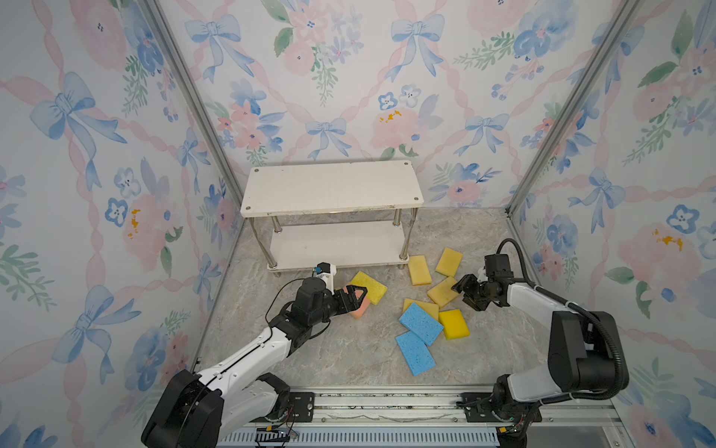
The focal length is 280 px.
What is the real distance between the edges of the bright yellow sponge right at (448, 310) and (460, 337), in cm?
9.0
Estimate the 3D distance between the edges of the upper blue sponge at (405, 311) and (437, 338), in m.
0.122
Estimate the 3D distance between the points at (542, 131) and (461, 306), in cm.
67.9
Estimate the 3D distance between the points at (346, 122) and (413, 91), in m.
0.240
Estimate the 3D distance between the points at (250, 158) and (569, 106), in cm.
111.2
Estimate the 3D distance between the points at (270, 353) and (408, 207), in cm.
48.6
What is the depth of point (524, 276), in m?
0.660
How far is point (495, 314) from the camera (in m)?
0.933
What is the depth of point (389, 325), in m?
0.904
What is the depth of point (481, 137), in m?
1.010
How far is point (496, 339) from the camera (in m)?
0.877
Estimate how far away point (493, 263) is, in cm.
77.5
